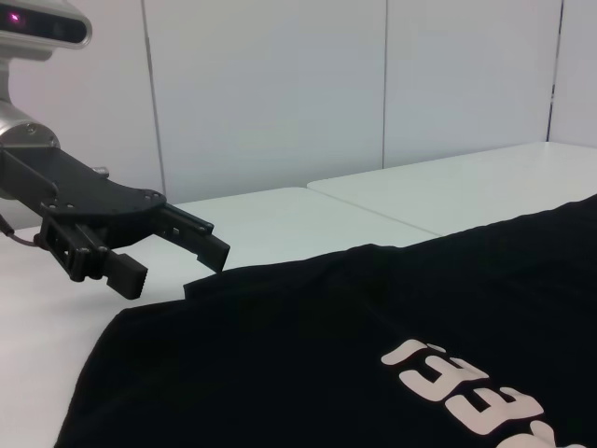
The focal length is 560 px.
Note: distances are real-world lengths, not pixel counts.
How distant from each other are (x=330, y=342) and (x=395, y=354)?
0.153 feet

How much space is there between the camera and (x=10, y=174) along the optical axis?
38.8cm

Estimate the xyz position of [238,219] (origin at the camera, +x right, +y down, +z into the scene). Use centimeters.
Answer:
(-8.4, -0.7, 71.8)

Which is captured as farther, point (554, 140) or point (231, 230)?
point (554, 140)

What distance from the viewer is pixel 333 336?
0.413 metres

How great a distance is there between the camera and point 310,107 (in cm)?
89.8

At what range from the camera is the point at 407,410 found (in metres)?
0.333

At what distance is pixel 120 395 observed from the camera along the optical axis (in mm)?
349

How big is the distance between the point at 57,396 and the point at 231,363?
0.109 metres

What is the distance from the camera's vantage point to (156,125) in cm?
78.8

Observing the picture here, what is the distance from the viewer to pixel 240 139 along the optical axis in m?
0.856

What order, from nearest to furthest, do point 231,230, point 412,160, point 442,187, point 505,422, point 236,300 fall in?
point 505,422 → point 236,300 → point 231,230 → point 442,187 → point 412,160

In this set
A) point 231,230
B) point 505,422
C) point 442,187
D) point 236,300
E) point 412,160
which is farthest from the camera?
point 412,160

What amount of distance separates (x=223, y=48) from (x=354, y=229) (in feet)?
1.093

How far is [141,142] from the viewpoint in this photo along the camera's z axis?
0.784 meters

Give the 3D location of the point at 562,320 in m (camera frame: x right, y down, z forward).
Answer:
(0.201, 0.074, 0.443)

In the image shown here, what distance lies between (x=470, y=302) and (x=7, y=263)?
0.454 meters

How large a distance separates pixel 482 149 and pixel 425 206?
1.394 ft

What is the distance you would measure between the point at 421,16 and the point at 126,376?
79.4cm

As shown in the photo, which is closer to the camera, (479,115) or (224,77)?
(224,77)

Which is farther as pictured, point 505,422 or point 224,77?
point 224,77

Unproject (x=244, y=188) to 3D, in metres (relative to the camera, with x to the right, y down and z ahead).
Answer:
(-0.094, -0.058, 0.885)

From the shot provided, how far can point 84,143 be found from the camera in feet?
2.458
